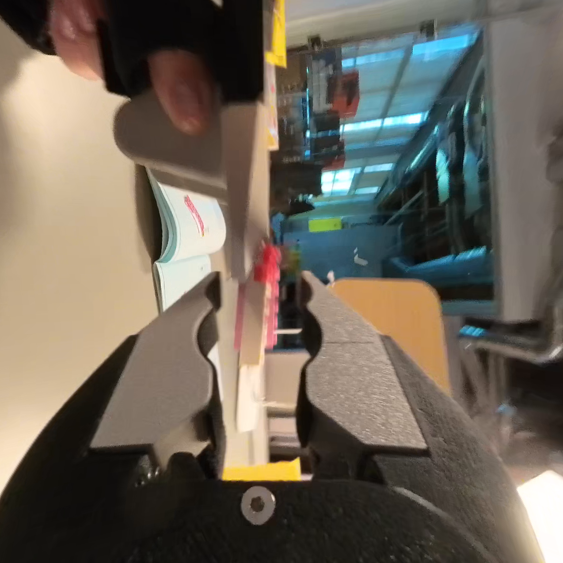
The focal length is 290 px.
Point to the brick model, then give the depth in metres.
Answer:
(269,284), 0.129 metres

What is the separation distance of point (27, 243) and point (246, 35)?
12.8cm

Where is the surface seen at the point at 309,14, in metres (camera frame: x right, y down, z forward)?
(0.237, -2.422, 2.900)

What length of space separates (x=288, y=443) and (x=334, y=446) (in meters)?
4.821

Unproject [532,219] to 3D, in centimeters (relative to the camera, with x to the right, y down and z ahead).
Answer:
(211.8, -51.1, 272.6)

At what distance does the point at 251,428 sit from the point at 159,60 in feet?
1.836

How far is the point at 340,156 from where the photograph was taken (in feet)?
17.008

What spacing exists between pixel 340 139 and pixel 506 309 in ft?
11.261

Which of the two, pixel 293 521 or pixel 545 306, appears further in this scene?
pixel 545 306

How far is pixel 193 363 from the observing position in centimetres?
8.1

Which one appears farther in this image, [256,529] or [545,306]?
[545,306]

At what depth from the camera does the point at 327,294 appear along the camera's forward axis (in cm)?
11.6

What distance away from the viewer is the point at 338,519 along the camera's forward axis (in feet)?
0.152

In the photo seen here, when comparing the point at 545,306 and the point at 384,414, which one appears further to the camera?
the point at 545,306

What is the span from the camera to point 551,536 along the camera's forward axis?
0.612 meters

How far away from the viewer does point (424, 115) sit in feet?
17.737

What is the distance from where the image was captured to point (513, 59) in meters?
2.842

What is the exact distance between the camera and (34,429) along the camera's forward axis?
12.6 cm
